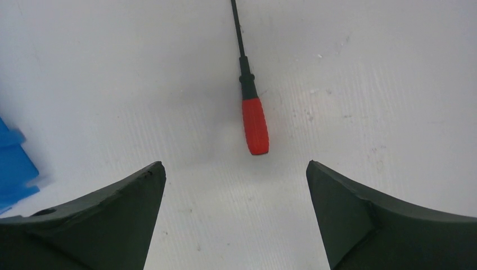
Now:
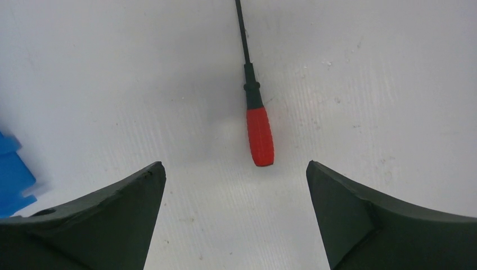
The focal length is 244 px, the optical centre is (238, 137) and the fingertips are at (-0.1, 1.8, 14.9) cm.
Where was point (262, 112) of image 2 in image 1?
[257, 103]
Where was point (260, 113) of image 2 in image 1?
[255, 104]
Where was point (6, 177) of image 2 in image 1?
[10, 168]
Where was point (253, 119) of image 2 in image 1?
[248, 109]
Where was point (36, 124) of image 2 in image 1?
[40, 118]
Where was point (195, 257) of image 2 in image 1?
[193, 248]
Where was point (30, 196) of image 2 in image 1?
[33, 186]
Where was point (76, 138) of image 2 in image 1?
[79, 131]
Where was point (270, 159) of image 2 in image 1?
[265, 148]
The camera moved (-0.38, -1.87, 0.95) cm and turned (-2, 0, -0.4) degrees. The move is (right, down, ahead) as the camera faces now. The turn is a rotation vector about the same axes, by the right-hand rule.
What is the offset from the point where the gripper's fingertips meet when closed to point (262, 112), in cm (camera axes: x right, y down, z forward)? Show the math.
Same point in image 1: (257, 103)
Lens distortion: small
With the camera's turn undone = (257, 103) rotated by (2, 0, 0.4) degrees = (257, 94)
Parallax in y = 94 − 112 = -18 px
Pixels from centre = 94 − 137 = -43 px
Depth = (focal length × move down − pixels from centre × move ahead) ÷ parallax = (244 × (-1.87) − (-43) × 0.95) ÷ (-18) = (-456.28 − (-40.85)) ÷ (-18) = -415.43 ÷ (-18) = 23.1 cm
Right of the camera = (x − centre x) × depth ÷ focal length = (262 − 238) × 23.1 ÷ 244 = 2.3 cm
Down from the camera = (y − centre y) × depth ÷ focal length = (112 − 137) × 23.1 ÷ 244 = -2.4 cm
From the fingertips = (right, down, depth) − fingertips = (2.3, -2.4, 23.1) − (-0.1, 1.8, 14.9) = (2.4, -4.2, 8.2) cm
Between the fingers? no
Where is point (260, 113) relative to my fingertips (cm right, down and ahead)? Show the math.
Same point in image 1: (255, 104)
Lens distortion: small
With the camera's turn undone = (255, 104) rotated by (2, 0, 0.4) degrees = (255, 95)
Parallax in y = 95 − 113 = -18 px
Pixels from centre = 95 − 137 = -42 px
Depth = (focal length × move down − pixels from centre × move ahead) ÷ parallax = (244 × (-1.87) − (-42) × 0.95) ÷ (-18) = (-456.28 − (-39.9)) ÷ (-18) = -416.38 ÷ (-18) = 23.1 cm
Right of the camera = (x − centre x) × depth ÷ focal length = (260 − 238) × 23.1 ÷ 244 = 2.1 cm
Down from the camera = (y − centre y) × depth ÷ focal length = (113 − 137) × 23.1 ÷ 244 = -2.3 cm
From the fingertips = (right, down, depth) − fingertips = (2.1, -2.3, 23.1) − (-0.1, 1.8, 14.9) = (2.2, -4.1, 8.2) cm
Between the fingers? no
